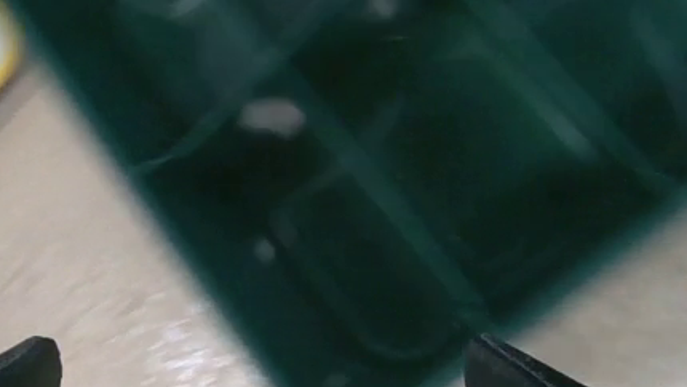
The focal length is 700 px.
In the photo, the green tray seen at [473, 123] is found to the right of the gripper.
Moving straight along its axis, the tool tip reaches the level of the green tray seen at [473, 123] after 134 mm.
